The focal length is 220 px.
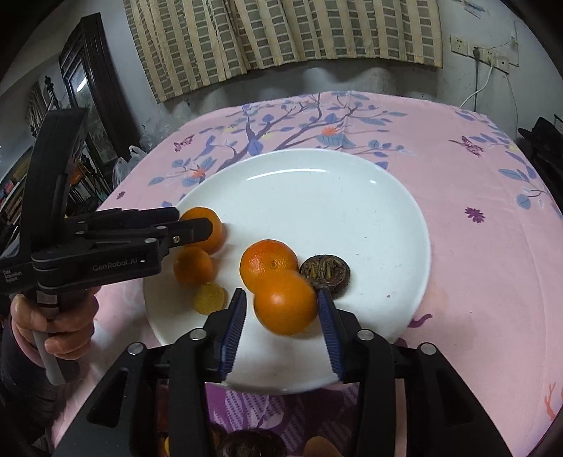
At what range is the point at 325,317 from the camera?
0.100 meters

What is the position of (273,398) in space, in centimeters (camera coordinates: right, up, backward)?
(-0.6, -11.0, -12.0)

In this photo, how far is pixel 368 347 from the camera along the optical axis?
6.8cm

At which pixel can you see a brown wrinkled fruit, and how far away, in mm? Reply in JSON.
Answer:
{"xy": [326, 271], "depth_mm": 147}

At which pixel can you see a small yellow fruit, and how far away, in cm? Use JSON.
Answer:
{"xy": [209, 298], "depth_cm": 15.9}

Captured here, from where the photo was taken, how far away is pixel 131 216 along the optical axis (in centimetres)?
16.6

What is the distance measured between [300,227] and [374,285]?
0.091 m

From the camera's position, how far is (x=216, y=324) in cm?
8.5

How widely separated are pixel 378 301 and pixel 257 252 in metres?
0.094

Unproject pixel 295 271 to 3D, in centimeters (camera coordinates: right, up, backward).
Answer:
(0.8, -2.1, -14.0)

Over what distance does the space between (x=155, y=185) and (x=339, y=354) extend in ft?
1.354

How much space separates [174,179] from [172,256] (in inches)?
8.18

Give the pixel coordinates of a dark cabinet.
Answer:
(92, 88)

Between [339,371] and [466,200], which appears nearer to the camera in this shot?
[339,371]

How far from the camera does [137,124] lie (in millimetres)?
1163

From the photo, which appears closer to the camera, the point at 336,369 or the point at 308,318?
the point at 336,369

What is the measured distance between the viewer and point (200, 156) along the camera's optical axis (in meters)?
0.378

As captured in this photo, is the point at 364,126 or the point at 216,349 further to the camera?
the point at 364,126

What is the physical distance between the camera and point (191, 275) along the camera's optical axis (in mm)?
167

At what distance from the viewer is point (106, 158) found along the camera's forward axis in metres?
1.193

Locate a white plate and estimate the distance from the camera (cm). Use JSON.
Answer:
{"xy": [316, 196], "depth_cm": 22.8}
